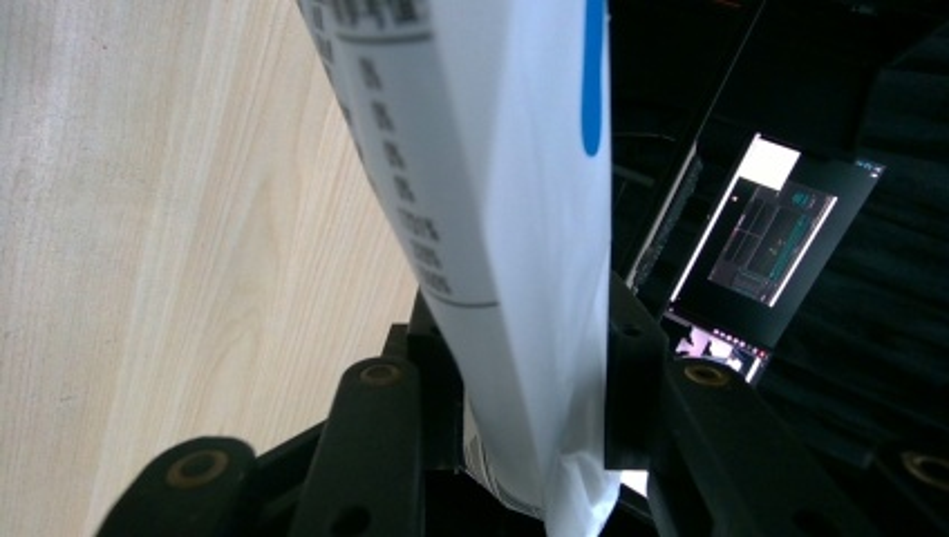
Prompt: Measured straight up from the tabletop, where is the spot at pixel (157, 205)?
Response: 0.000 m

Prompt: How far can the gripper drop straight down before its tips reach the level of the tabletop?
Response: 0.155 m

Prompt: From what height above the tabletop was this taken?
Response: 0.181 m

